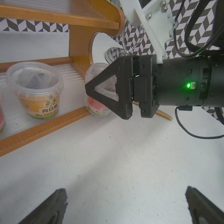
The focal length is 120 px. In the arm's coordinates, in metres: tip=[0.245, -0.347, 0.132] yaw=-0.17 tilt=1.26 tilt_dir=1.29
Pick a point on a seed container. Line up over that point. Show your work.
Seed container: pixel (96, 108)
Where the gripper would land: (93, 218)
Error right in the image ≈ -0.024 m, ignoring height (the point only appears right of the landing spot because of the viewpoint)
Error up in the image ≈ 0.162 m
Image right, in the arm's axes = (cos(yaw), sin(yaw)) = (cos(-0.17), sin(-0.17)) = (0.986, -0.169)
Image up, in the arm's axes = (-sin(yaw), cos(yaw)) = (0.169, 0.986)
Move = error right × image right + error up × image up = -0.024 × (0.986, -0.169) + 0.162 × (0.169, 0.986) = (0.004, 0.164) m
Target = tip + move = (0.245, -0.347) + (0.004, 0.164) = (0.249, -0.183) m
Distance to move = √(0.004² + 0.164²) = 0.164 m
Lined up already (within 0.02 m)? 0.164 ≥ 0.02, so no
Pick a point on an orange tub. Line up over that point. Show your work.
Orange tub: pixel (40, 100)
Where the gripper would land: (93, 218)
Error right in the image ≈ -0.109 m
Error up in the image ≈ 0.118 m
Image right, in the arm's axes = (cos(yaw), sin(yaw)) = (cos(-0.17), sin(-0.17)) = (0.986, -0.169)
Image up, in the arm's axes = (-sin(yaw), cos(yaw)) = (0.169, 0.986)
Move = error right × image right + error up × image up = -0.109 × (0.986, -0.169) + 0.118 × (0.169, 0.986) = (-0.088, 0.135) m
Target = tip + move = (0.245, -0.347) + (-0.088, 0.135) = (0.157, -0.212) m
Distance to move = √((-0.088)² + 0.135²) = 0.161 m
Lined up already (within 0.02 m)? 0.161 ≥ 0.02, so no
